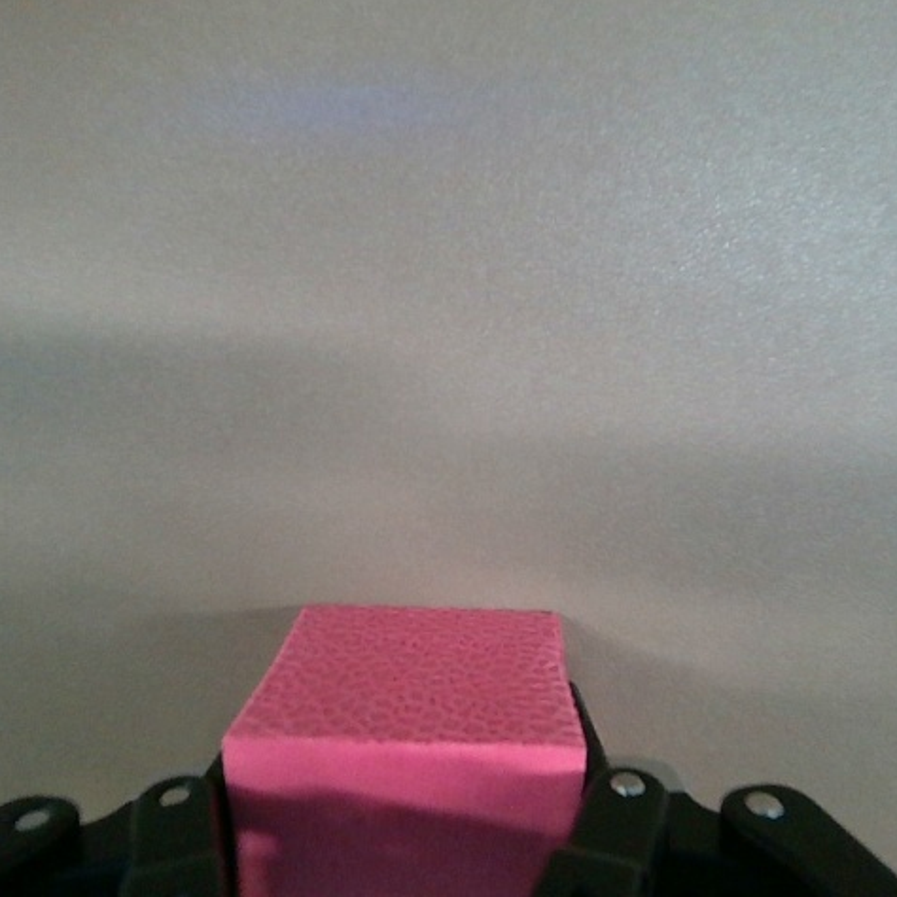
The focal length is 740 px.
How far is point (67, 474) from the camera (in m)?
0.167
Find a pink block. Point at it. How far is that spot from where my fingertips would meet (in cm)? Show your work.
Where the fingertips would meet: pixel (421, 712), depth ≈ 16.4 cm
Pink block: pixel (404, 756), depth ≈ 11.1 cm
Ahead = object depth − fingertip depth = 11.1 − 16.4 = -5.3 cm
Right of the fingertips ≈ 0.1 cm
Down from the fingertips ≈ -1.2 cm
Distance = √(ahead² + right² + down²) = √((-5.3)² + 0.1² + (-1.2)²) = 5.4 cm
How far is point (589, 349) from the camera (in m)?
0.161
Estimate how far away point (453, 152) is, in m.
0.154
